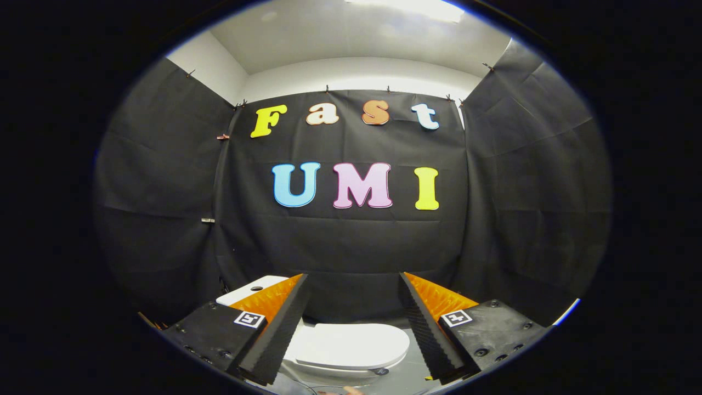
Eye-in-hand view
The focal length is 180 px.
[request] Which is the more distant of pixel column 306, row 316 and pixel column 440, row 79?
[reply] Pixel column 440, row 79
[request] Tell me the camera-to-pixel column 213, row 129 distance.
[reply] 39.1 inches
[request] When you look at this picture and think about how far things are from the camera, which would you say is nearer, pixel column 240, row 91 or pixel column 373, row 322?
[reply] Pixel column 373, row 322
